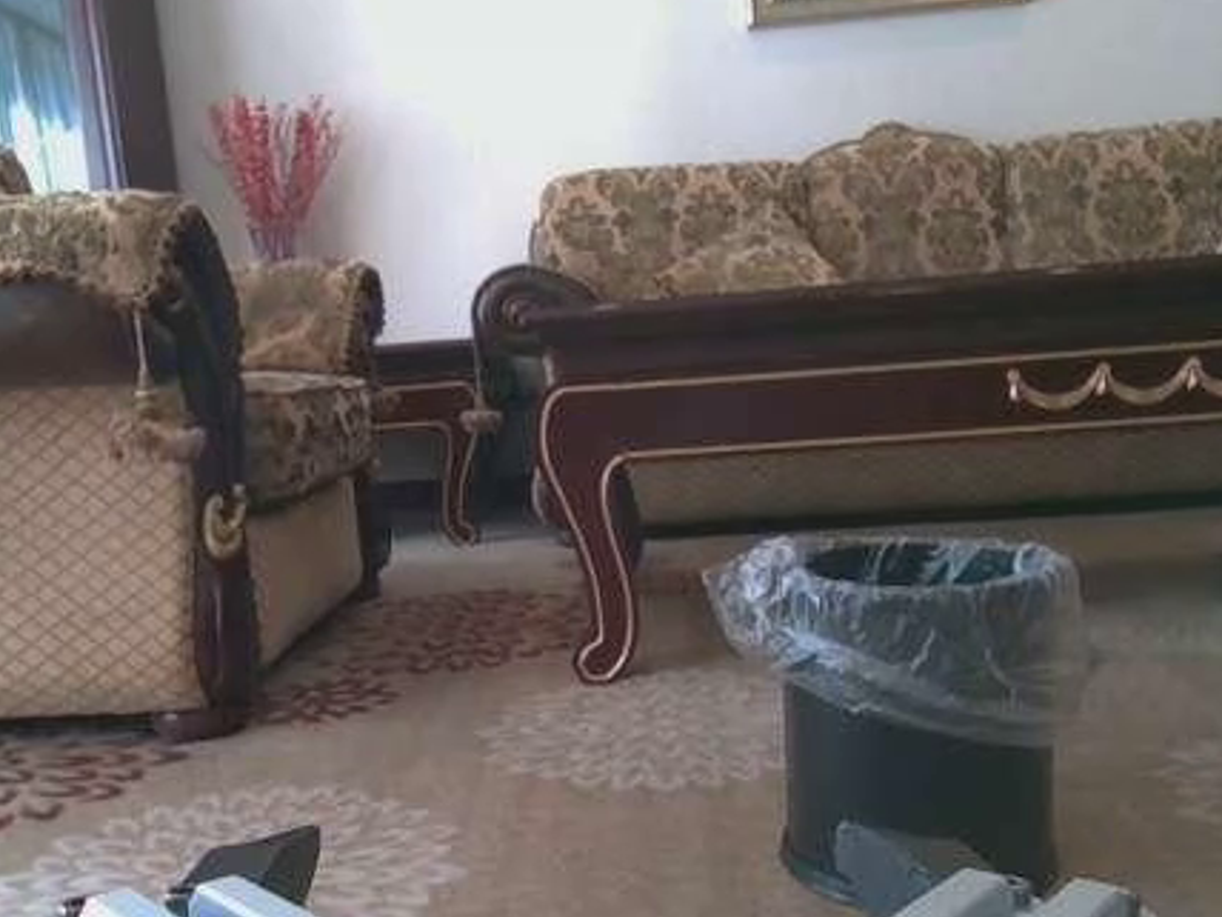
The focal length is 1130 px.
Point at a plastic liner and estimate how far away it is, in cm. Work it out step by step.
Position in the image: (955, 638)
Edges: (723, 624), (1085, 648)
Size in pixels = √((1085 - 723)² + (648 - 624)²) = 363 px
True size ≈ 27.5 cm
Depth = focal length · true size / size in pixels = 1130 · 27.5 / 363 = 85.6 cm
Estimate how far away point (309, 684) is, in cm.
167.2
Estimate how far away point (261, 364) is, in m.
2.051
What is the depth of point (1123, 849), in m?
0.960
